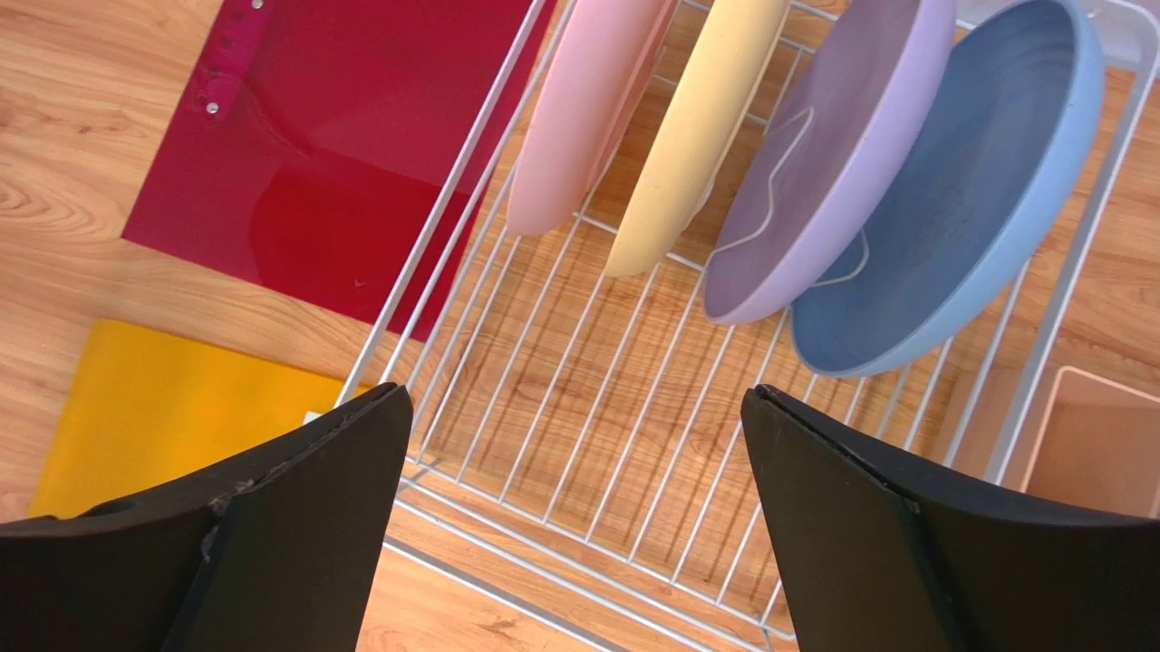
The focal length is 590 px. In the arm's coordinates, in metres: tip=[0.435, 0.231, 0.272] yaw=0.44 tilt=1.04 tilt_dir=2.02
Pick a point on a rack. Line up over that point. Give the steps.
Rack: pixel (577, 381)
Where the gripper would land: (583, 406)
Offset right in the picture ≈ -0.003 m
Offset up in the picture ≈ 0.017 m
Picture right, in the arm's axes = (cos(yaw), sin(yaw)) = (cos(0.44), sin(0.44)) = (0.905, 0.426)
Picture up, in the arm's axes = (-sin(yaw), cos(yaw)) = (-0.426, 0.905)
Move = offset right × picture right + offset up × picture up = -0.003 × (0.905, 0.426) + 0.017 × (-0.426, 0.905) = (-0.010, 0.014) m
Target = tip + move = (0.435, 0.231) + (-0.010, 0.014) = (0.425, 0.245) m
Length of the move = √((-0.010)² + 0.014²) = 0.017 m
Lined up to begin with (within 0.02 m)? 0.017 < 0.02, so yes
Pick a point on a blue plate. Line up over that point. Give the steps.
Blue plate: pixel (961, 223)
Where the gripper would land: (583, 406)
Offset right in the picture ≈ 0.164 m
Offset up in the picture ≈ 0.073 m
Picture right, in the arm's axes = (cos(yaw), sin(yaw)) = (cos(0.44), sin(0.44)) = (0.905, 0.426)
Picture up, in the arm's axes = (-sin(yaw), cos(yaw)) = (-0.426, 0.905)
Move = offset right × picture right + offset up × picture up = 0.164 × (0.905, 0.426) + 0.073 × (-0.426, 0.905) = (0.117, 0.136) m
Target = tip + move = (0.435, 0.231) + (0.117, 0.136) = (0.552, 0.367) m
Length of the move = √(0.117² + 0.136²) = 0.179 m
Lined up to begin with (within 0.02 m)? 0.179 ≥ 0.02, so no
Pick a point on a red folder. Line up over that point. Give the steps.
Red folder: pixel (336, 89)
Where the gripper would land: (583, 406)
Offset right in the picture ≈ -0.180 m
Offset up in the picture ≈ 0.234 m
Picture right, in the arm's axes = (cos(yaw), sin(yaw)) = (cos(0.44), sin(0.44)) = (0.905, 0.426)
Picture up, in the arm's axes = (-sin(yaw), cos(yaw)) = (-0.426, 0.905)
Move = offset right × picture right + offset up × picture up = -0.180 × (0.905, 0.426) + 0.234 × (-0.426, 0.905) = (-0.263, 0.135) m
Target = tip + move = (0.435, 0.231) + (-0.263, 0.135) = (0.172, 0.366) m
Length of the move = √((-0.263)² + 0.135²) = 0.296 m
Lined up to begin with (within 0.02 m)? 0.296 ≥ 0.02, so no
